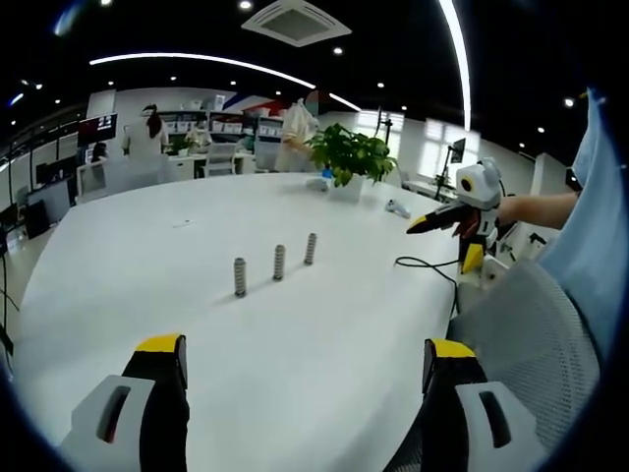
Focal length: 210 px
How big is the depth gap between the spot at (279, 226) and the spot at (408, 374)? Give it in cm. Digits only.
33.3
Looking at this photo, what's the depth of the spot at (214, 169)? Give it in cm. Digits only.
274.8
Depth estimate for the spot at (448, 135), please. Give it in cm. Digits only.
388.5
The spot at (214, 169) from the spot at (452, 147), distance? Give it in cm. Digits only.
350.2
